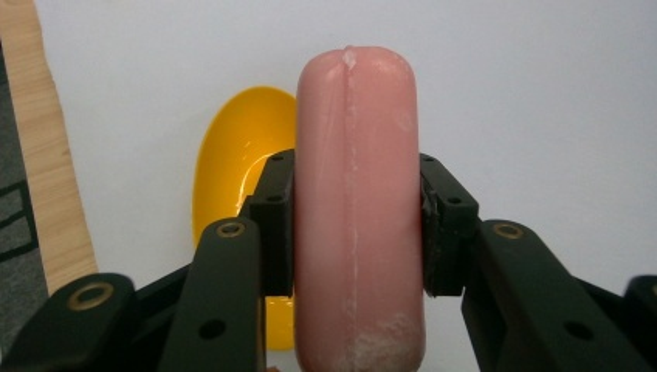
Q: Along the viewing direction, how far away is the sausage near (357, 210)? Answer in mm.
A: ~76 millimetres
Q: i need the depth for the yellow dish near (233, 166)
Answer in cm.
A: ~18.2 centimetres
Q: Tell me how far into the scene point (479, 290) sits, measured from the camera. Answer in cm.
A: ~7.3 centimetres
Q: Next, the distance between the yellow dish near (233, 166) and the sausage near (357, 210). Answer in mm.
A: ~122 millimetres
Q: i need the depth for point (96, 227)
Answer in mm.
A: ~208 millimetres
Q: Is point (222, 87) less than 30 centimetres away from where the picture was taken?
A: Yes
